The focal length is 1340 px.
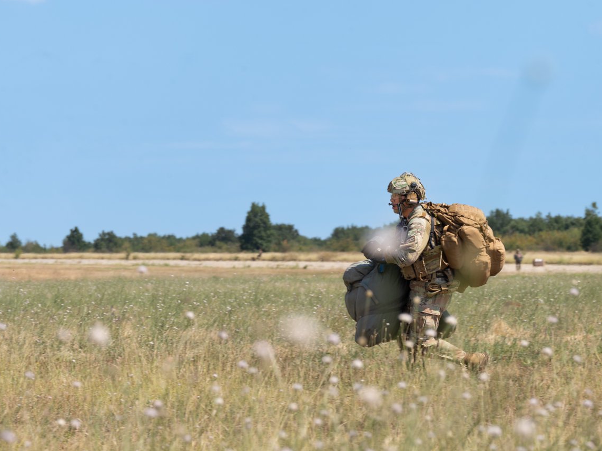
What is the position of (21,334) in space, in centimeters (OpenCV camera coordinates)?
(-310, 121, 1488)

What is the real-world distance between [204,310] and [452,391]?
37.0 feet

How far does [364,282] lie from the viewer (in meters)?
12.6

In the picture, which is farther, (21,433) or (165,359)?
(165,359)

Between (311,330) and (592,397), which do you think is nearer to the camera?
(592,397)

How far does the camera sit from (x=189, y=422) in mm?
9164

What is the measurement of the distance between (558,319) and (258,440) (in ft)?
32.6

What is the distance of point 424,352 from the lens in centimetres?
1197

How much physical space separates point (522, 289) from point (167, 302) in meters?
11.7

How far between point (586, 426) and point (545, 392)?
2638mm

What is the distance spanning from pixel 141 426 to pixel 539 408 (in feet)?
8.51

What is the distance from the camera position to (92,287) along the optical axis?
98.5ft

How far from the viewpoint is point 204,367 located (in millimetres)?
11945

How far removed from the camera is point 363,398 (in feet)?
28.0

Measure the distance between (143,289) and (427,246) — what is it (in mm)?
17324

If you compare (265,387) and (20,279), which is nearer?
(265,387)

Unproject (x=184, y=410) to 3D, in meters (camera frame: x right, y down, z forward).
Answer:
(-0.84, 1.34, 9.69)

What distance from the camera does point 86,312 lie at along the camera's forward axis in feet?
60.4

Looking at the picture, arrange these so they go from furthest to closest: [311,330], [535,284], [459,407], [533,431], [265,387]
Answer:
[535,284]
[311,330]
[265,387]
[459,407]
[533,431]

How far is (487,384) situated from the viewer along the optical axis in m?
10.4

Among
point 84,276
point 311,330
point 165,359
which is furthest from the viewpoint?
point 84,276

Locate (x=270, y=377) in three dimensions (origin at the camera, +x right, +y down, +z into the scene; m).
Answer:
(-0.27, 1.35, 11.89)

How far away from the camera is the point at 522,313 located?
65.2 feet
